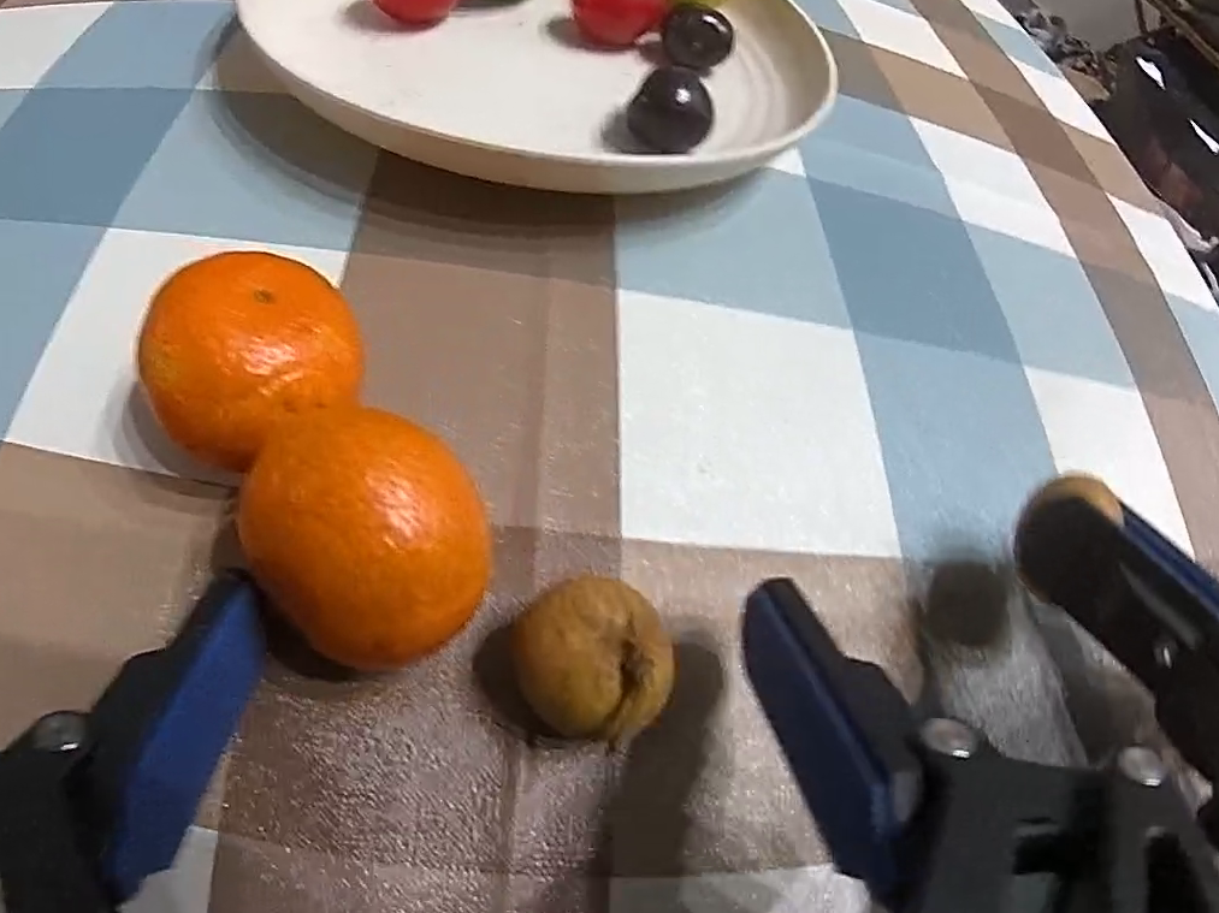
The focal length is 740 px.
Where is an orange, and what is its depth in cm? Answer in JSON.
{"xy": [361, 523], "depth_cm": 9.7}
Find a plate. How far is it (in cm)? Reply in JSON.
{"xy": [496, 94], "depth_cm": 21.4}
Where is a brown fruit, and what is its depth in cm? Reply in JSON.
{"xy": [589, 642], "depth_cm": 10.4}
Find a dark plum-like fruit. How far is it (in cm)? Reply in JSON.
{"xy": [669, 116], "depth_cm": 19.2}
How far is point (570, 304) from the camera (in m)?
0.173
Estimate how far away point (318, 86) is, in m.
0.165
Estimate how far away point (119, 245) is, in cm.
16.7
